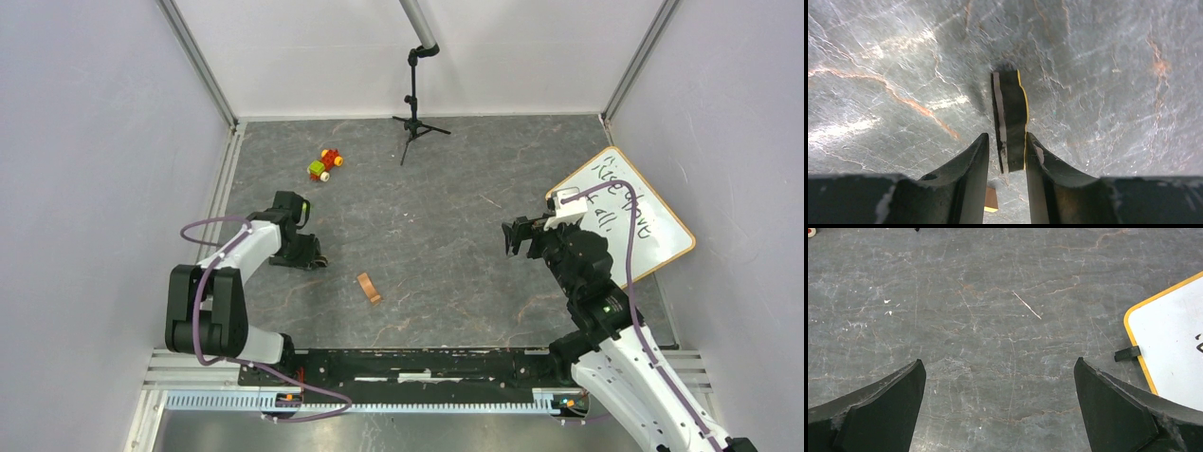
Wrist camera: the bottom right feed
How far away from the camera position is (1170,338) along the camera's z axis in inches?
12.82

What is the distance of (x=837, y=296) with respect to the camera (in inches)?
17.44

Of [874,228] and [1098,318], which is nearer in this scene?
[1098,318]

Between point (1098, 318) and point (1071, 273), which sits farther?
point (1071, 273)

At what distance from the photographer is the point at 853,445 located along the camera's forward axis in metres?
0.077

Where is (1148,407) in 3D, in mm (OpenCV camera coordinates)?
(45, 21, 83)

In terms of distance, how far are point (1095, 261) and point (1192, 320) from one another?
0.608ft

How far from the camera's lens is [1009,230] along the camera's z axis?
48.9 cm

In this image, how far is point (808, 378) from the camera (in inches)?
14.93

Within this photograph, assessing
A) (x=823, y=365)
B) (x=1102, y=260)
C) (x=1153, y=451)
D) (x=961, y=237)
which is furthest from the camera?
(x=961, y=237)

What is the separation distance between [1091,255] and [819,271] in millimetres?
488

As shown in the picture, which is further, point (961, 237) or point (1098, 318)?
point (961, 237)

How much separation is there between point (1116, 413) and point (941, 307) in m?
0.364

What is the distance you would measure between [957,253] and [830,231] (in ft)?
0.905

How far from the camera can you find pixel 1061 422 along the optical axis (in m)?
0.334

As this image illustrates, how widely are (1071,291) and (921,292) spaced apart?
247 millimetres

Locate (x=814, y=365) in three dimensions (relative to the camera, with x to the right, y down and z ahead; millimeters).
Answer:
(-285, 37, 389)

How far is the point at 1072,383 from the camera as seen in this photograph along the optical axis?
356 millimetres

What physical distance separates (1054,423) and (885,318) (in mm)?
301

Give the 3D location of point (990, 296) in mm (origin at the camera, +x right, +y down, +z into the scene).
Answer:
(-24, -70, 425)

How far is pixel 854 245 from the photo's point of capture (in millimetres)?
496

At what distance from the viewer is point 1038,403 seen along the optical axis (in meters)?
0.346

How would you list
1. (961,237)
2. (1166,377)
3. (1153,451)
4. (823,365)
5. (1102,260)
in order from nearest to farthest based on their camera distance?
1. (1153,451)
2. (1166,377)
3. (823,365)
4. (1102,260)
5. (961,237)
